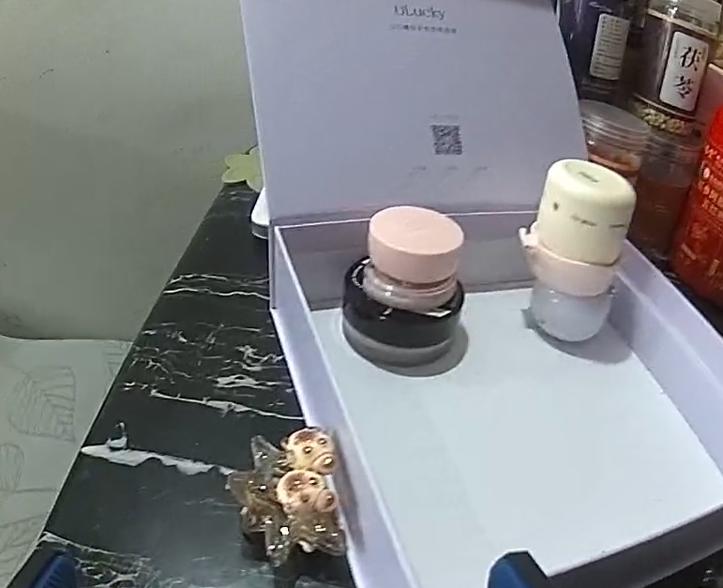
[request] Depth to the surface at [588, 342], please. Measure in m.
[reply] 0.345m.
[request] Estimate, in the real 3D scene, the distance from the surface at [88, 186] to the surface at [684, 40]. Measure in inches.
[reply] 24.3in.
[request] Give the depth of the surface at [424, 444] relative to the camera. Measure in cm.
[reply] 26.8cm.
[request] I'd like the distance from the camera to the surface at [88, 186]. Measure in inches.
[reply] 24.1in.
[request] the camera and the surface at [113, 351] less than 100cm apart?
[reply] Yes.
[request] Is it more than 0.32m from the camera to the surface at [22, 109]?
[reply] Yes.
